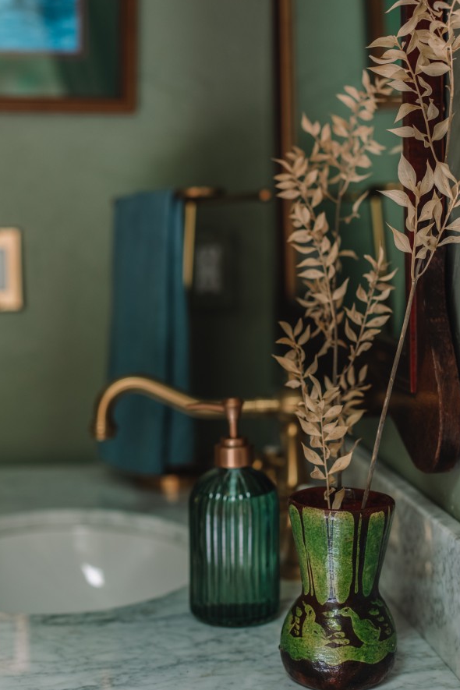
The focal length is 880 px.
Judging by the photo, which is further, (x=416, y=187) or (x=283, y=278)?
(x=283, y=278)

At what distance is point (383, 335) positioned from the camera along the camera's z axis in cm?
90

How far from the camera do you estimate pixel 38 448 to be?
1.52 metres

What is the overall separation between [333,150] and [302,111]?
499mm

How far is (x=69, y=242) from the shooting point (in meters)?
1.50

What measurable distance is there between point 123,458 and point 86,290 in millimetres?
335

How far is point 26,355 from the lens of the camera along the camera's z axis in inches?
59.1

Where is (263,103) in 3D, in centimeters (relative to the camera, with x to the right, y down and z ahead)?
(6, -42, 153)

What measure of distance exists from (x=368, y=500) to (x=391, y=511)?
0.12ft

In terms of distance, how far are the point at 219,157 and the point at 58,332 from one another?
41 centimetres

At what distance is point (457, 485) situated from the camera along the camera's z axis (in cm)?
75

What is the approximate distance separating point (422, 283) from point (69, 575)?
668 millimetres

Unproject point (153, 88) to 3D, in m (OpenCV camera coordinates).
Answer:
(-0.13, -0.44, 1.50)

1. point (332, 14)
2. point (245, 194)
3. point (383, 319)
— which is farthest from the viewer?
point (245, 194)

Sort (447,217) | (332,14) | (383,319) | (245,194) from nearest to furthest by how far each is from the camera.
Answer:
(447,217) → (383,319) → (332,14) → (245,194)

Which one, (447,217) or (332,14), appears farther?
(332,14)

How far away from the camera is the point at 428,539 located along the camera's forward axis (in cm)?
77

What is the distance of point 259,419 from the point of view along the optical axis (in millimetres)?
1541

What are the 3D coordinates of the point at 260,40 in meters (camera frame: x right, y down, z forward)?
(0.05, -0.53, 1.52)

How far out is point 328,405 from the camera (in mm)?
741

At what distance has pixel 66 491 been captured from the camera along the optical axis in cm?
131

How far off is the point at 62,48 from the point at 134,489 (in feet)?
2.39

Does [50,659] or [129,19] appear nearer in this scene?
[50,659]
